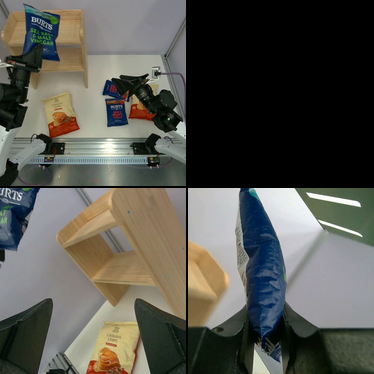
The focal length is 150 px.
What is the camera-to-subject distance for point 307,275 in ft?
3.352

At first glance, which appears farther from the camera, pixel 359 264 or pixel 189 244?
pixel 359 264

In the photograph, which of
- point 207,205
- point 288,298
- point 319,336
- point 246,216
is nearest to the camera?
point 319,336

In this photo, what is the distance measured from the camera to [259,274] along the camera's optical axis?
94mm

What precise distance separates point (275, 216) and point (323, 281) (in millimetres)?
475

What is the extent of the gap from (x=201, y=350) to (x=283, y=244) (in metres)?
0.909

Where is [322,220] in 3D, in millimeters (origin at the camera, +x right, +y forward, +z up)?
(273, 1019, 393)

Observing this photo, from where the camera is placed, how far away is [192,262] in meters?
0.425

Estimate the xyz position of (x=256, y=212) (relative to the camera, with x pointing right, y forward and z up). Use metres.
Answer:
(-0.019, 0.113, 0.051)

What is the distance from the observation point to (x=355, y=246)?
35.50 inches

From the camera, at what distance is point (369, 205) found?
0.713 metres

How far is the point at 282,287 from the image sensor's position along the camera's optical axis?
10.0 cm

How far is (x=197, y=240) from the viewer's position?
58.8 cm

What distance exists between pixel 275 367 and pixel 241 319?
100.8 cm

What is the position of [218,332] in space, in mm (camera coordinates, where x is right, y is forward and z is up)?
(-28, 67, -23)

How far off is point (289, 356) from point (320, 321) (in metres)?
0.890

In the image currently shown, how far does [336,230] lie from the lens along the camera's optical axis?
3.431ft

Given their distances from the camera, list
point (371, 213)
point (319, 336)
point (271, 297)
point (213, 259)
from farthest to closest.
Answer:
point (371, 213) → point (213, 259) → point (271, 297) → point (319, 336)

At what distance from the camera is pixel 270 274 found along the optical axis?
0.314ft

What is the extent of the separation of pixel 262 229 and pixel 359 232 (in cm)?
97.3

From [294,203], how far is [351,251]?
0.417 m

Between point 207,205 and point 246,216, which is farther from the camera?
point 207,205
